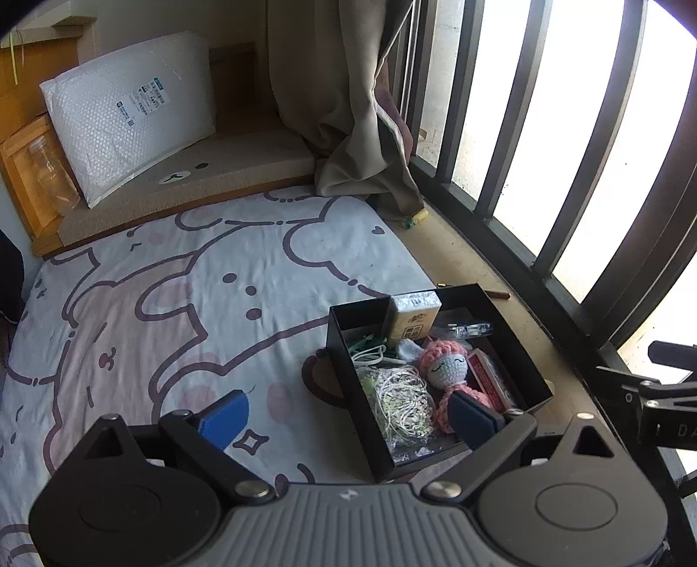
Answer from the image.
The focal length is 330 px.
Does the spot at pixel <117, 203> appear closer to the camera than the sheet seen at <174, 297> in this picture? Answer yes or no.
no
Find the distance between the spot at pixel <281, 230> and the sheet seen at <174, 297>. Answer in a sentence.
The Euclidean distance from the spot at pixel <281, 230> to the sheet seen at <174, 297> measures 21.2 centimetres.
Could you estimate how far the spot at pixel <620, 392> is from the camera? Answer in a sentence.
The range from the camera to the spot at pixel <620, 392> is 30.7 centimetres.
